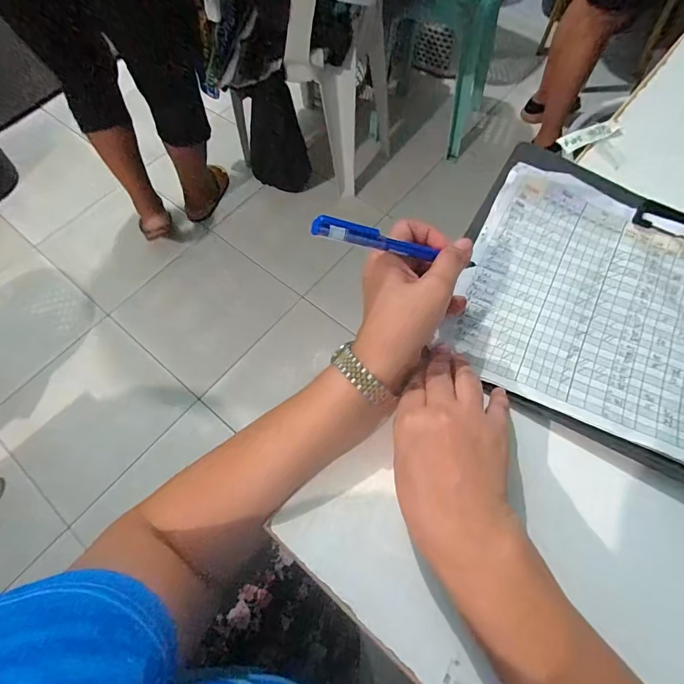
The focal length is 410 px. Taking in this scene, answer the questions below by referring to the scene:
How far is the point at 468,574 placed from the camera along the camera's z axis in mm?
237

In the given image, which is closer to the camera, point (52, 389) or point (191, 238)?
point (52, 389)

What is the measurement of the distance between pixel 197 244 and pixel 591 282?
47.66 inches

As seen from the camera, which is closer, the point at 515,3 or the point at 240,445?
the point at 240,445

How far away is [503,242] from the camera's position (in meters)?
0.39

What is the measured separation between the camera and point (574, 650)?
222 millimetres

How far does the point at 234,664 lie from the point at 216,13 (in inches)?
42.47

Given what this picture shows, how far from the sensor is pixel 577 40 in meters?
1.12

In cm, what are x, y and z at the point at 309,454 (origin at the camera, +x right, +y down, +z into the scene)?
(-2.4, 8.2, 30.0)

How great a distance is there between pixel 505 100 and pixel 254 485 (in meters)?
1.78

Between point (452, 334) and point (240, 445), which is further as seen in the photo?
point (452, 334)

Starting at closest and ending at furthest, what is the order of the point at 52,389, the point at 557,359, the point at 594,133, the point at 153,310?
the point at 557,359 → the point at 594,133 → the point at 52,389 → the point at 153,310

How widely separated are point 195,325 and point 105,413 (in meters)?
0.38

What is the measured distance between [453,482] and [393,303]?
0.411ft

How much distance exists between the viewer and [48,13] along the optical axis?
929mm

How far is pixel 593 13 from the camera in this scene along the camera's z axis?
1.04 metres

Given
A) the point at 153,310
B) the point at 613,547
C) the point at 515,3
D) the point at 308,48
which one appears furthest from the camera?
the point at 515,3

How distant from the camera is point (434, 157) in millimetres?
1441

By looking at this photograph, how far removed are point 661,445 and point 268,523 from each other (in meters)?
0.29

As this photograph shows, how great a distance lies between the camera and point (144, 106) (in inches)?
44.57

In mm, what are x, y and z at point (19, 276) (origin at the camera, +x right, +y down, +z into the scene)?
(-1014, -207, 1302)

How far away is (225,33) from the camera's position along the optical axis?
0.92 m

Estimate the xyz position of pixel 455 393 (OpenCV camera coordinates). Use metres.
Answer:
(0.080, 0.036, 0.291)
